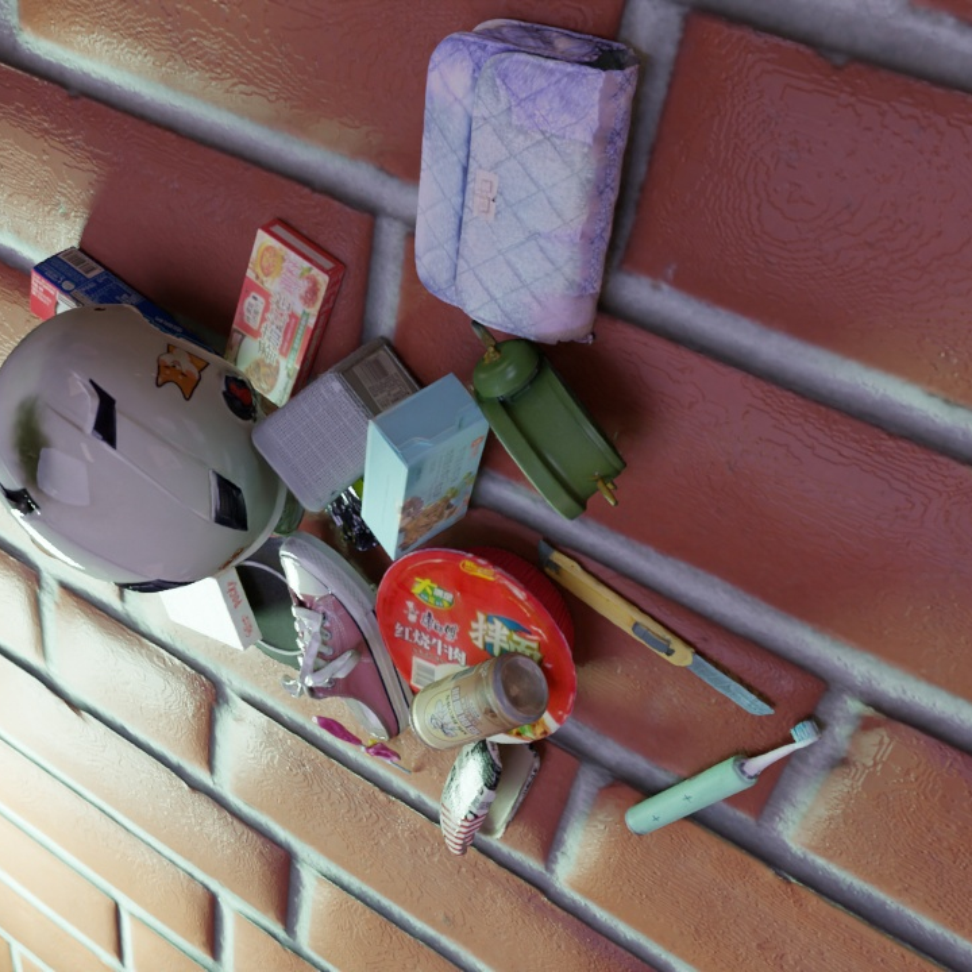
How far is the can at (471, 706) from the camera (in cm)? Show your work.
Opposite edges: (411, 724), (546, 679)
True span ≈ 11.5 cm
Span in the image = sqrt((546 - 411)^2 + (724 - 679)^2) = 142 px
Focal length ≈ 1240 px
Depth = focal length * true span / span in the image = 1240 * 11.5 / 142 = 100.4 cm
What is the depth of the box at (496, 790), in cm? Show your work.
Opposite edges: (510, 744), (454, 854)
True span ≈ 11.7 cm
Span in the image = sqrt((510 - 454)^2 + (854 - 744)^2) = 123 px
Depth = focal length * true span / span in the image = 1240 * 11.7 / 123 = 118.0 cm
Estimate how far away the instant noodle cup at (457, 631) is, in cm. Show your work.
Opposite edges: (378, 585), (576, 698)
True span ≈ 19.3 cm
Span in the image = sqrt((576 - 378)^2 + (698 - 585)^2) = 228 px
Depth = focal length * true span / span in the image = 1240 * 19.3 / 228 = 105.0 cm
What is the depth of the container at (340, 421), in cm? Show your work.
Opposite edges: (279, 476), (410, 373)
True span ≈ 13.6 cm
Span in the image = sqrt((410 - 279)^2 + (476 - 373)^2) = 167 px
Depth = focal length * true span / span in the image = 1240 * 13.6 / 167 = 101.0 cm
